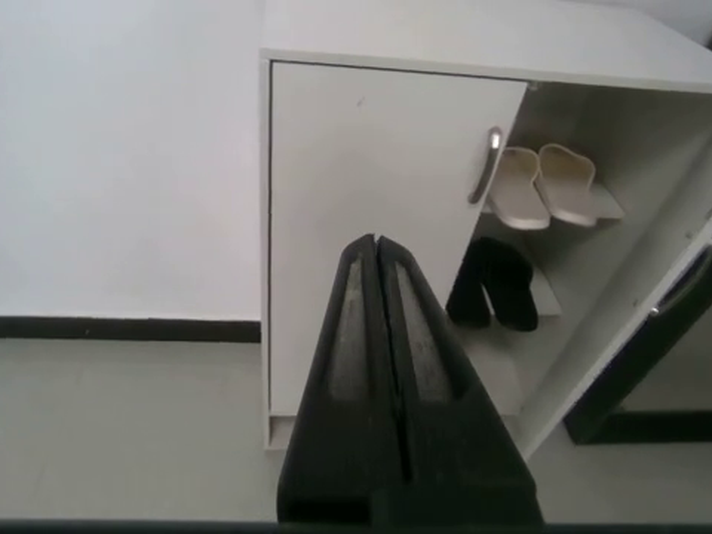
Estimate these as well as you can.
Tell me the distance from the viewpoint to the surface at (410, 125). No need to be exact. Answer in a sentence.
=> Looking through the camera, the surface at (410, 125) is about 18 inches away.
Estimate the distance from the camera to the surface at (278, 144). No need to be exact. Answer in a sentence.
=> The surface at (278, 144) lies at roughly 18 inches from the camera.
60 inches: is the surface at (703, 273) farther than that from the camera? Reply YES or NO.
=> NO.
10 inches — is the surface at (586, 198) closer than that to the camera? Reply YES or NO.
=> NO.
